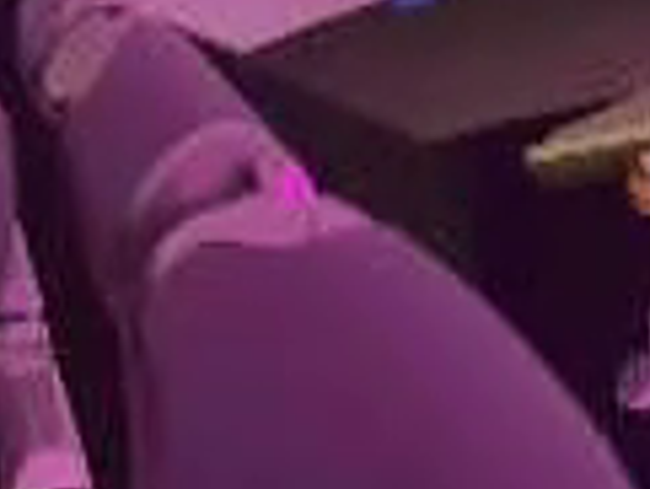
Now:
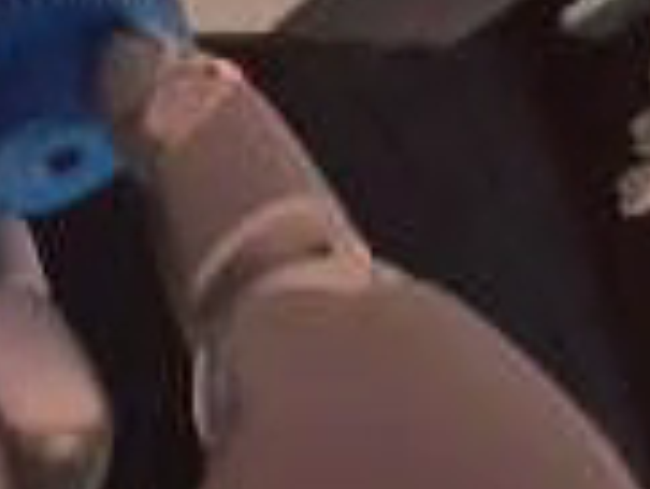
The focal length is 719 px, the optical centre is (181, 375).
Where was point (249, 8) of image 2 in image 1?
[241, 6]
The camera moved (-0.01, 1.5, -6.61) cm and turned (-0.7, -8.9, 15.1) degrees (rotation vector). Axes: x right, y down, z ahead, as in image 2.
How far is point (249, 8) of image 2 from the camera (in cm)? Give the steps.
In image 1: (241, 6)
Lens distortion: too large to triangulate
Estimated depth ≈ 32.3 cm
